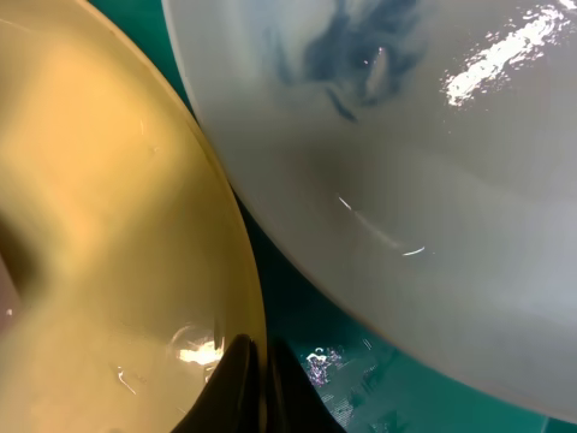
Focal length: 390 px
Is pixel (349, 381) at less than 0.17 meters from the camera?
Yep.
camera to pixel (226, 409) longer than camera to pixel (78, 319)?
Nope.
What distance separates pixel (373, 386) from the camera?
Along the camera's viewing axis, pixel (373, 386) is 0.111 meters out.
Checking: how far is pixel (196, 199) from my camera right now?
Measured from the camera, pixel (196, 199) is 0.095 meters away.
